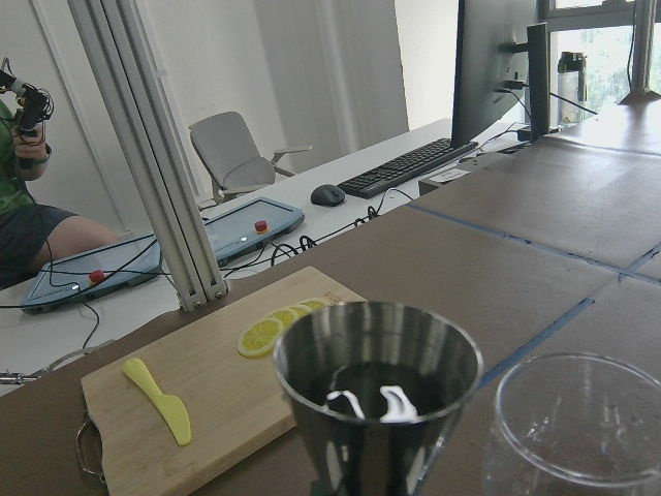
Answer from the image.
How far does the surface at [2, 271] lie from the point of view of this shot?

135.0 centimetres

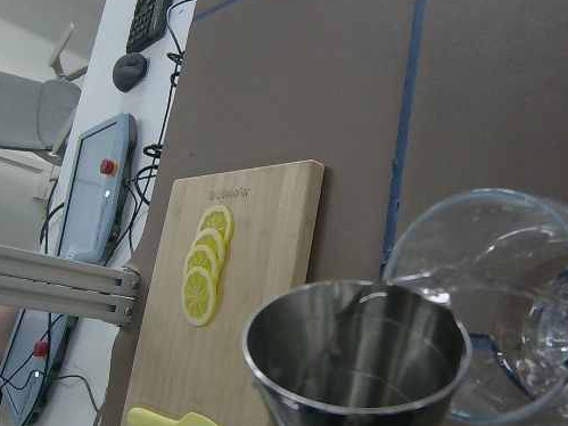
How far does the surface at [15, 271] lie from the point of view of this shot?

57.2 centimetres

